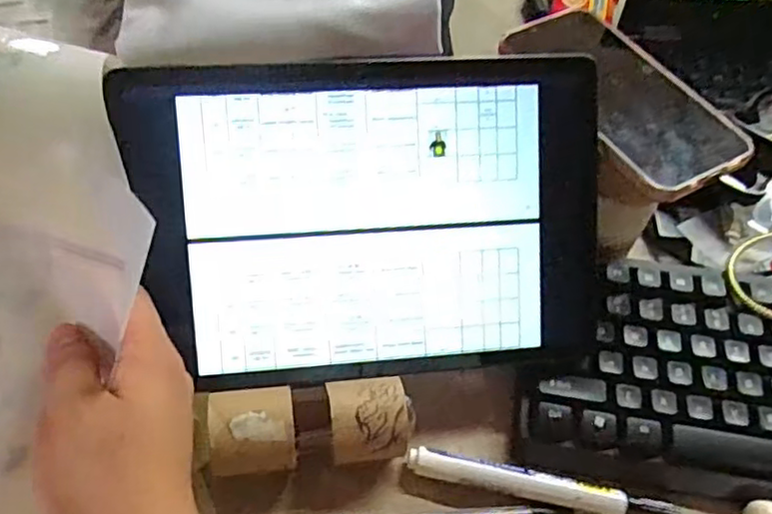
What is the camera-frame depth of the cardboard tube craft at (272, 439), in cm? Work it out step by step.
Edges: (206, 435), (414, 415)
True size across the view ≈ 11.1 cm
Size in the image = √((414 − 206)² + (435 − 415)²) = 209 px
Focal length ≈ 650 px
Distance = focal length × true size / size in the image = 650 × 11.1 / 209 = 34.5 cm
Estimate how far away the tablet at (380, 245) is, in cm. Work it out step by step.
Edges: (128, 183), (595, 168)
True size across the view ≈ 24.4 cm
Size in the image = √((595 − 128)² + (183 − 168)²) = 467 px
Distance = focal length × true size / size in the image = 650 × 24.4 / 467 = 34.0 cm
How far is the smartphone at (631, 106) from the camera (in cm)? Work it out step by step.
Edges: (537, 19), (713, 180)
True size across the view ≈ 13.6 cm
Size in the image = √((713 − 537)² + (180 − 19)²) = 239 px
Distance = focal length × true size / size in the image = 650 × 13.6 / 239 = 37.0 cm
